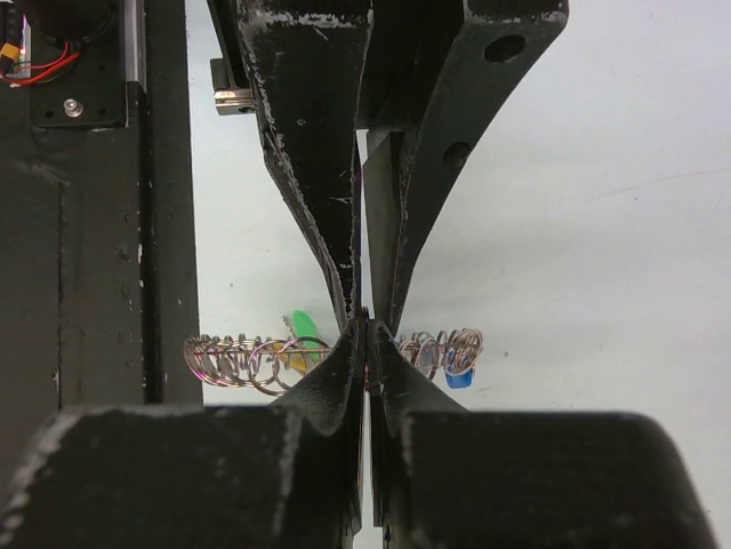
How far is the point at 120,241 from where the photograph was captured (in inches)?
14.02

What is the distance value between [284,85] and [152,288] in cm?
31.4

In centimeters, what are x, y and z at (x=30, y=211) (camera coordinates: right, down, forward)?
(-27.1, -5.3, 35.2)

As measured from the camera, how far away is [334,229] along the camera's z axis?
0.134 meters

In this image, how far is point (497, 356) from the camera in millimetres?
382

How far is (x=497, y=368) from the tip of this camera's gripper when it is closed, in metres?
0.263

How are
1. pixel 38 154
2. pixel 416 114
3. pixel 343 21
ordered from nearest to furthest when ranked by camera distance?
pixel 343 21, pixel 416 114, pixel 38 154

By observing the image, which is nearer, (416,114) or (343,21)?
(343,21)

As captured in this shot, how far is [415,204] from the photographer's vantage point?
130 mm

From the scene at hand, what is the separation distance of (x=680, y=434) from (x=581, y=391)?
0.319 ft

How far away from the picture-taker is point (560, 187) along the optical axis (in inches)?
16.44

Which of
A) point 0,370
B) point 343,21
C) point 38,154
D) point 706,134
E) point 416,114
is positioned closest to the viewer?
point 343,21

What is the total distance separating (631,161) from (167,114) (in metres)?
0.434

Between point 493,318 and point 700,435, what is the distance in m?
0.212

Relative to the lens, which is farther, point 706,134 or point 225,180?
point 706,134

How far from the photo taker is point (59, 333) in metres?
0.341

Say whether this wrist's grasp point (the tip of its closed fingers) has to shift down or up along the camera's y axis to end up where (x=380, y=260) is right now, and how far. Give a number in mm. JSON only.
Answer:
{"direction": "up", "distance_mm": 23}

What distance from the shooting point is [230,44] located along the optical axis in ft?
0.424

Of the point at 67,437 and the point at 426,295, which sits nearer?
the point at 67,437

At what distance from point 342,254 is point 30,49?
401mm

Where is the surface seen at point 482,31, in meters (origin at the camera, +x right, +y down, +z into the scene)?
(0.022, -0.049, 0.088)

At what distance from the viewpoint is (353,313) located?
15.8 centimetres

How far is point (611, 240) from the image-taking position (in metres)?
0.414

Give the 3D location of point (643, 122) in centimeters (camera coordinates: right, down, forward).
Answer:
(27.2, -15.4, 44.1)

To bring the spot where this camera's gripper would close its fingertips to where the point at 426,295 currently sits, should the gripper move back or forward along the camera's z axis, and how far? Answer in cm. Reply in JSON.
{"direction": "forward", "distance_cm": 23.4}

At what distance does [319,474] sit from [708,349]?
0.479 meters

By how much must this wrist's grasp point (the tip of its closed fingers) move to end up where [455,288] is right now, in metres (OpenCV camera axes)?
(0.074, -0.007, 0.238)
